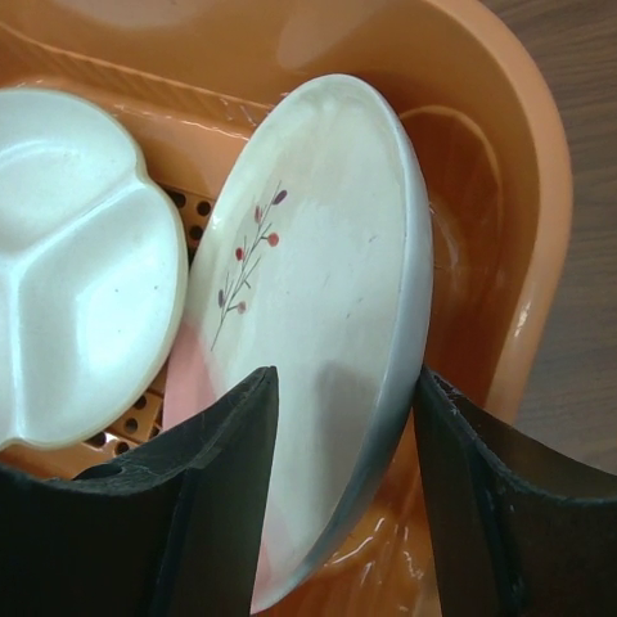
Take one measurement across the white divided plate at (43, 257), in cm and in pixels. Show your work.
Real span ≈ 19.8 cm
Edge pixels: (57, 91), (57, 447)
Span in pixels = 447 − 91 = 356 px
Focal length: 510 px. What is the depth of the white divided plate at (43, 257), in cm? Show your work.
Distance = focal length × real span / span in pixels = 510 × 19.8 / 356 = 28.4 cm
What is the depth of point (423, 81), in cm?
18.3
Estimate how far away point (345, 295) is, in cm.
16.9
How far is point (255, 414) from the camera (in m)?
0.11
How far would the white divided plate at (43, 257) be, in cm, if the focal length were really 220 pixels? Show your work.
Distance = focal length × real span / span in pixels = 220 × 19.8 / 356 = 12.2 cm
